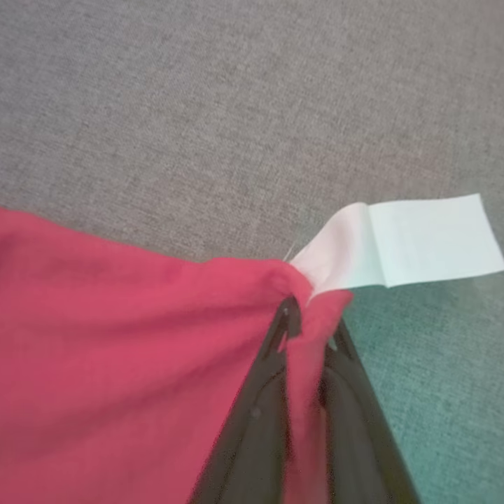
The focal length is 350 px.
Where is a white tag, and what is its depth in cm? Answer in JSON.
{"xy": [390, 243], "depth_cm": 9.9}
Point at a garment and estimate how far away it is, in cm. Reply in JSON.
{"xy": [58, 345], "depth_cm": 10.4}
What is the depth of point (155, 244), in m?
0.12
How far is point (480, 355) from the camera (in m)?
0.12
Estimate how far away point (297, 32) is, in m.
0.14
